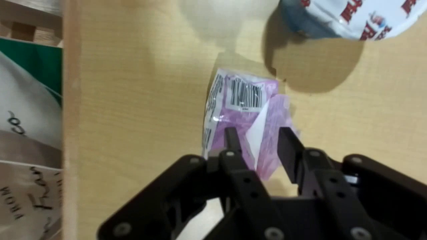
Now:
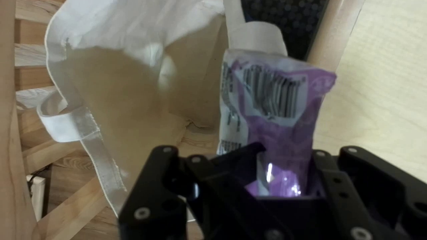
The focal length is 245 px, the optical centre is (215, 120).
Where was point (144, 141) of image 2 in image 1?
out of view
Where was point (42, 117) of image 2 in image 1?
out of view
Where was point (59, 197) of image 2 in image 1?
out of view
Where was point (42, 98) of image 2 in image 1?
out of view
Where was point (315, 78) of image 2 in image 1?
moved
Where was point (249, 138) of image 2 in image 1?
moved
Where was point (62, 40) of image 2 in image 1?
out of view
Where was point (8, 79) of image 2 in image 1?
out of view
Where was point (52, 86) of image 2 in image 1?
out of view
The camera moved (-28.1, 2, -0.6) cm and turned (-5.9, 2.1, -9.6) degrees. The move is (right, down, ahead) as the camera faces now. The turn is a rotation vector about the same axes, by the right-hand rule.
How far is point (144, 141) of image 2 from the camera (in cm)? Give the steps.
Same point in image 1: out of view, so can't triangulate
Estimated depth ≈ 39.2 cm
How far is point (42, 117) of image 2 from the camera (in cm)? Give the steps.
Same point in image 1: out of view, so can't triangulate
Estimated depth ≈ 22.8 cm
